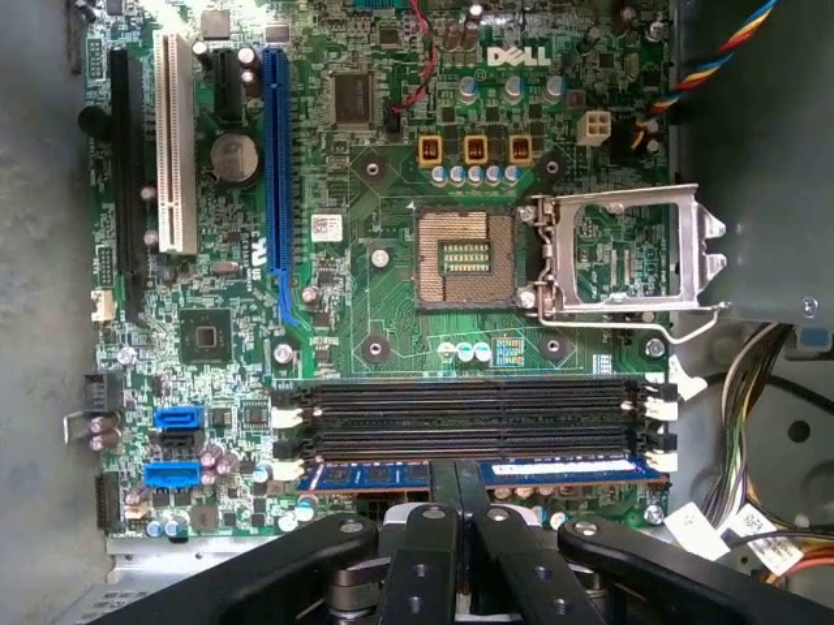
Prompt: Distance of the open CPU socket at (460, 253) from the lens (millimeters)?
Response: 216 mm

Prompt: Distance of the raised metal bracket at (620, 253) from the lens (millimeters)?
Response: 217 mm

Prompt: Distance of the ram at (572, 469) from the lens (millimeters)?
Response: 193 mm

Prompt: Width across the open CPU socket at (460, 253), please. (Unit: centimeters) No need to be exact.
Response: 4 cm

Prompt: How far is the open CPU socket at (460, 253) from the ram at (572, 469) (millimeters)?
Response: 96 mm

